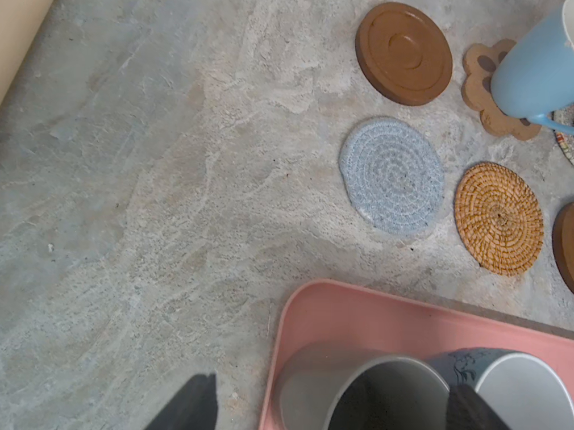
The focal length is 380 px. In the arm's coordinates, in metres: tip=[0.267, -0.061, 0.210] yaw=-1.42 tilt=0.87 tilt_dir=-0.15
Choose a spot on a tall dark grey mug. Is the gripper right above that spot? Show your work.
Tall dark grey mug: pixel (305, 402)
Where the gripper would land: (229, 351)
Gap right in the picture ~ 0.034 m
Gap up in the picture ~ -0.022 m
Picture right, in the arm's axes = (cos(yaw), sin(yaw)) = (cos(-1.42), sin(-1.42)) = (0.150, -0.989)
Picture up, in the arm's axes = (-sin(yaw), cos(yaw)) = (0.989, 0.150)
Move = gap right * picture right + gap up * picture up = 0.034 * (0.150, -0.989) + (-0.022) * (0.989, 0.150) = (-0.017, -0.037) m
Target = tip + move = (0.267, -0.061) + (-0.017, -0.037) = (0.250, -0.098) m
Length of the move = sqrt((-0.017)**2 + (-0.037)**2) = 0.041 m
Lined up (within 0.02 m)? 0.041 >= 0.02, so no
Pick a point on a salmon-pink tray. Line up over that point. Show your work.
Salmon-pink tray: pixel (393, 325)
Where the gripper would land: (229, 351)
Gap right in the picture ~ 0.131 m
Gap up in the picture ~ 0.015 m
Picture right, in the arm's axes = (cos(yaw), sin(yaw)) = (cos(-1.42), sin(-1.42)) = (0.150, -0.989)
Picture up, in the arm's axes = (-sin(yaw), cos(yaw)) = (0.989, 0.150)
Move = gap right * picture right + gap up * picture up = 0.131 * (0.150, -0.989) + 0.015 * (0.989, 0.150) = (0.034, -0.127) m
Target = tip + move = (0.267, -0.061) + (0.034, -0.127) = (0.301, -0.188) m
Length of the move = sqrt(0.034**2 + (-0.127)**2) = 0.131 m
Lined up already (within 0.02 m)? 0.131 >= 0.02, so no
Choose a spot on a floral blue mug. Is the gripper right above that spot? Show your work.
Floral blue mug: pixel (529, 408)
Where the gripper would land: (229, 351)
Gap right in the picture ~ 0.182 m
Gap up in the picture ~ -0.033 m
Picture right, in the arm's axes = (cos(yaw), sin(yaw)) = (cos(-1.42), sin(-1.42)) = (0.150, -0.989)
Picture up, in the arm's axes = (-sin(yaw), cos(yaw)) = (0.989, 0.150)
Move = gap right * picture right + gap up * picture up = 0.182 * (0.150, -0.989) + (-0.033) * (0.989, 0.150) = (-0.005, -0.185) m
Target = tip + move = (0.267, -0.061) + (-0.005, -0.185) = (0.262, -0.246) m
Length of the move = sqrt((-0.005)**2 + (-0.185)**2) = 0.185 m
Lined up (within 0.02 m)? 0.185 >= 0.02, so no
